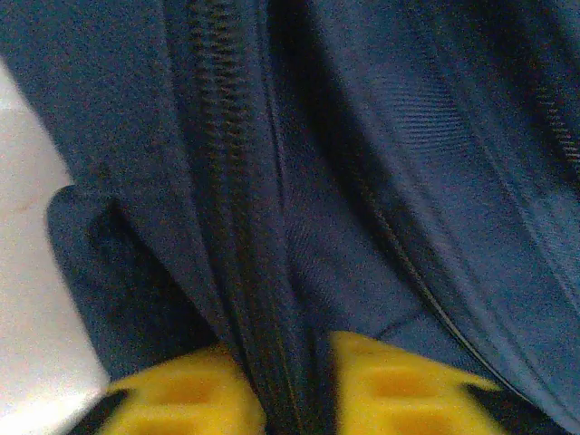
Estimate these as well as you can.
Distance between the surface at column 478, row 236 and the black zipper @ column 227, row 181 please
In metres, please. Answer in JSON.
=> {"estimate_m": 0.083}
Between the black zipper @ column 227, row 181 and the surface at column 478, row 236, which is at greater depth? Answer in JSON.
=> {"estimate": "surface at column 478, row 236"}
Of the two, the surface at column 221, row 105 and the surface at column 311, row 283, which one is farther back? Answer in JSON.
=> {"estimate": "surface at column 311, row 283"}
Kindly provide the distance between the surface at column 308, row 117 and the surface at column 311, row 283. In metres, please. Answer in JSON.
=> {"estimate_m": 0.041}
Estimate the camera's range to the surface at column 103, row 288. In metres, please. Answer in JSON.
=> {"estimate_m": 0.085}
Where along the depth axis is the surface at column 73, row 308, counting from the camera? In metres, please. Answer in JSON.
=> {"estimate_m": 0.098}
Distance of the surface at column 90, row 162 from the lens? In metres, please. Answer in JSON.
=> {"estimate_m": 0.079}
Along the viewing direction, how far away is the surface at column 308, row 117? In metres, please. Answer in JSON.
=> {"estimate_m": 0.087}
